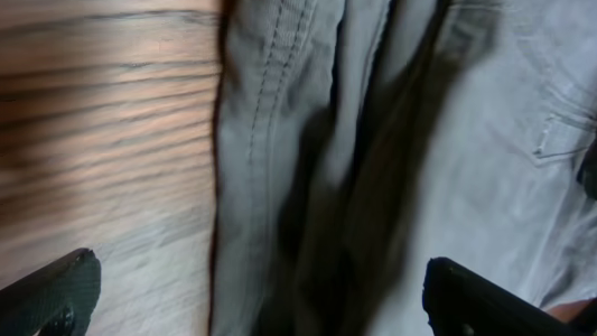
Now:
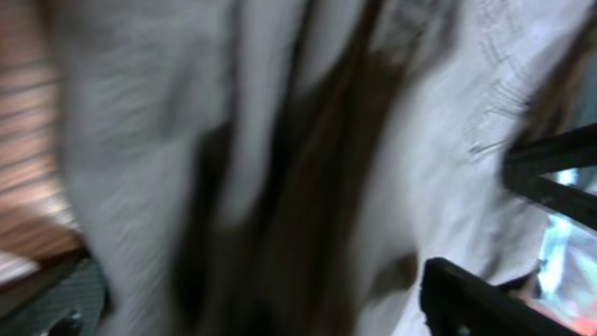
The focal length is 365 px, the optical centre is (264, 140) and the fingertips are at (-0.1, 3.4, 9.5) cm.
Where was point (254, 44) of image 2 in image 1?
[353, 49]
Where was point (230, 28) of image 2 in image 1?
[335, 39]
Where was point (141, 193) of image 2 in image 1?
[266, 150]
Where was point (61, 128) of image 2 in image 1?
[217, 105]
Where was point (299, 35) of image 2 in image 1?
[380, 45]
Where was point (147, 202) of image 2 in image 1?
[269, 157]
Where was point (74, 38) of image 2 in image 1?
[241, 42]
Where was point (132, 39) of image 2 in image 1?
[275, 43]
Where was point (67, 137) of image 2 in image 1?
[222, 110]
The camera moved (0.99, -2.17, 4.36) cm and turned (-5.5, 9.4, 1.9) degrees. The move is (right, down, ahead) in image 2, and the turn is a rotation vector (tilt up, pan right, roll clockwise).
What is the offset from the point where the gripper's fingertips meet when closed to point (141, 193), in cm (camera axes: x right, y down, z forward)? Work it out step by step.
Same point in image 1: (266, 150)
Lens distortion: small
Corrected for the turn = (266, 150) rotated by (5.5, -9.4, -1.9) degrees = (205, 116)
Parallax in y = 116 - 193 = -77 px
Pixels from centre = 116 - 140 = -24 px
Depth = (focal length * move down - pixels from centre * move ahead) / parallax = (365 * (-2.17) - (-24) * 4.36) / (-77) = (-792.05 - (-104.64)) / (-77) = -687.41 / (-77) = 8.9 cm
Right of the camera = (x - centre x) * depth / focal length = (141 - 264) * 8.9 / 365 = -3.0 cm
Down from the camera = (y - centre y) * depth / focal length = (193 - 140) * 8.9 / 365 = 1.3 cm
Offset = (right, down, depth) - fingertips = (-3.0, 1.3, 8.9) - (-0.1, 3.4, 9.5) = (-2.9, -2.1, -0.6) cm
Between the fingers? no
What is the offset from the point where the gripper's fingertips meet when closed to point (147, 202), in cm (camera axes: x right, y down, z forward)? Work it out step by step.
Same point in image 1: (269, 157)
Lens distortion: small
Corrected for the turn = (269, 157) rotated by (5.5, -9.4, -1.9) degrees = (209, 123)
Parallax in y = 123 - 202 = -79 px
Pixels from centre = 123 - 140 = -17 px
Depth = (focal length * move down - pixels from centre * move ahead) / parallax = (365 * (-2.17) - (-17) * 4.36) / (-79) = (-792.05 - (-74.12)) / (-79) = -717.93 / (-79) = 9.1 cm
Right of the camera = (x - centre x) * depth / focal length = (147 - 264) * 9.1 / 365 = -2.9 cm
Down from the camera = (y - centre y) * depth / focal length = (202 - 140) * 9.1 / 365 = 1.5 cm
Offset = (right, down, depth) - fingertips = (-2.9, 1.5, 9.1) - (-0.1, 3.4, 9.5) = (-2.8, -1.9, -0.4) cm
Between the fingers? no
